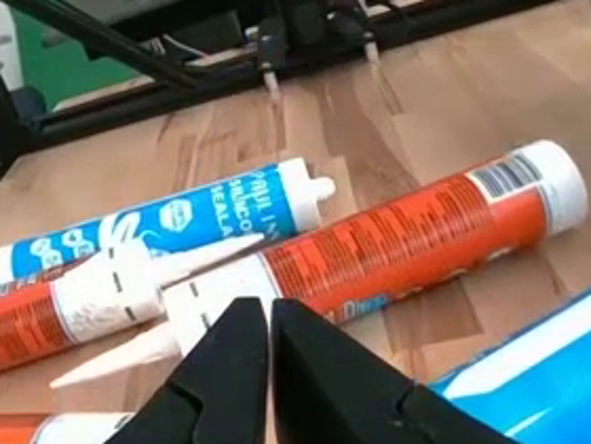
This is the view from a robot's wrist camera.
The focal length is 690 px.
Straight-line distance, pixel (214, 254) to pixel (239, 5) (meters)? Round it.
Straight line: 0.82 meters.

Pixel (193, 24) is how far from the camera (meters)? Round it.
1.15 meters or so.

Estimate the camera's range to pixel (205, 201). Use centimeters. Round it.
Roughly 43 centimeters.

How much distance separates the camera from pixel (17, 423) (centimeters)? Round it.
Depth: 29 centimeters.

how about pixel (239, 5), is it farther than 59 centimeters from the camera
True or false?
True.

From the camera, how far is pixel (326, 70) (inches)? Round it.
Pixel (326, 70) sits about 30 inches away.

